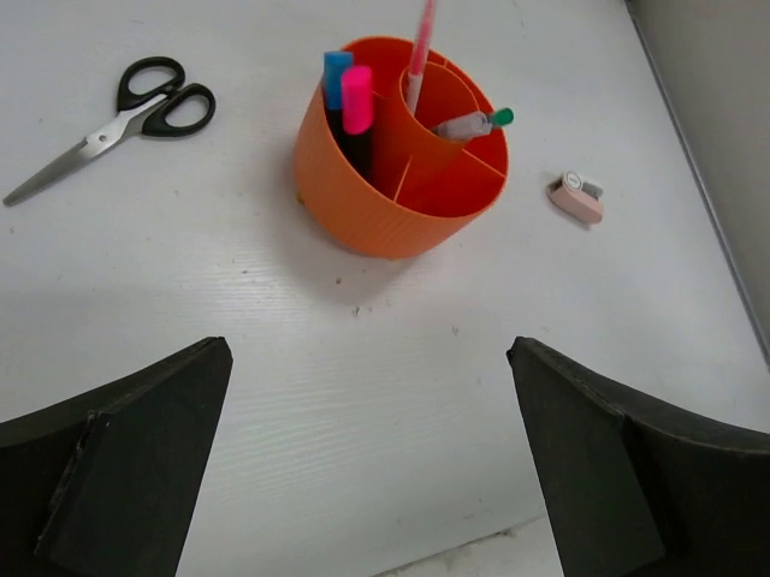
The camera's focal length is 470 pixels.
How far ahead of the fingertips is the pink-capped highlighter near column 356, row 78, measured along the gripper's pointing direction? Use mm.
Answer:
190 mm
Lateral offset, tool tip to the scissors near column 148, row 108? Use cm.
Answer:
16.5 cm left
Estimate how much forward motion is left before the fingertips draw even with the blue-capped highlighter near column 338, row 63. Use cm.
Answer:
20.8 cm
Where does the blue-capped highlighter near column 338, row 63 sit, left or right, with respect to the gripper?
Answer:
left
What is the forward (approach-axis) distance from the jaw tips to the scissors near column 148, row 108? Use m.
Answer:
0.234 m
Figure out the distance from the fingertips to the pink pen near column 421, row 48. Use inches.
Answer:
8.6 in
